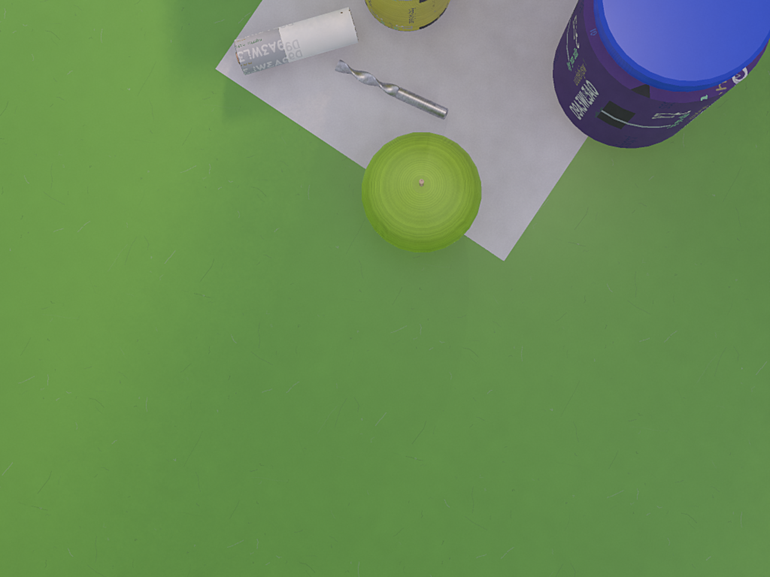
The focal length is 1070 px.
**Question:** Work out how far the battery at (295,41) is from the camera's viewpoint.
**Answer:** roughly 61.6 centimeters

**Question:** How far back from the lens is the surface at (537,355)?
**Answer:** roughly 62.3 centimeters

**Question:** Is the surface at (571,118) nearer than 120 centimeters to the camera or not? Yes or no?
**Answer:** yes

